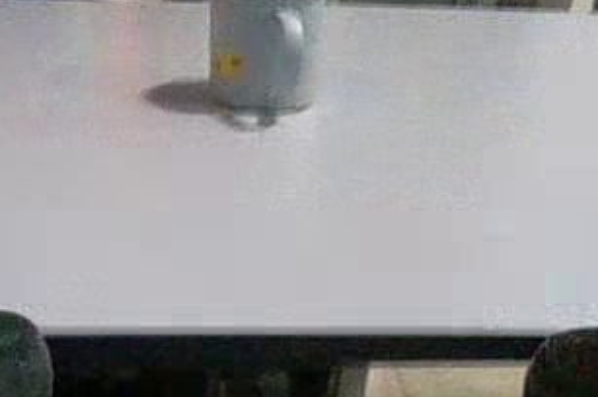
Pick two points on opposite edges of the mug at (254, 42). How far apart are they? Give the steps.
Actual size ~ 7.2 cm
Opposite edges: (211, 42), (320, 42)
Apparent size = 320 - 211 = 109 px
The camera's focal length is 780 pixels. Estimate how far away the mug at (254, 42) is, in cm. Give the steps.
Depth = focal length * actual size / apparent size = 780 * 7.2 / 109 = 51.5 cm
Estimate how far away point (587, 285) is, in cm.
33.1
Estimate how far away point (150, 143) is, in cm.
46.6
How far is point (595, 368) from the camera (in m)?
0.088
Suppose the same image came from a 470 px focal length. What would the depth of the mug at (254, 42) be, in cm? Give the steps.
Depth = focal length * actual size / apparent size = 470 * 7.2 / 109 = 31.0 cm
